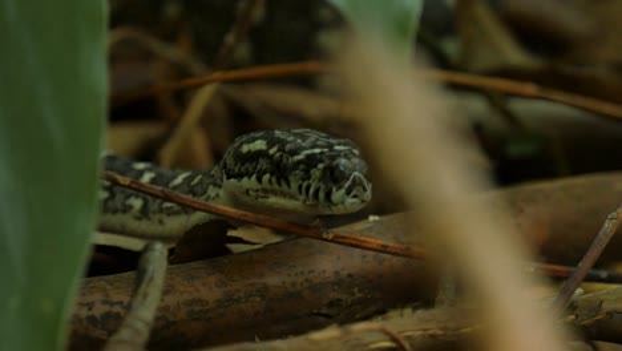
Q: What's the actual width across the thin twig at pixel (227, 77)?
A: 4 mm
Q: Compute the depth of the thin twig at pixel (227, 77) in camera coordinates.
A: 691 mm
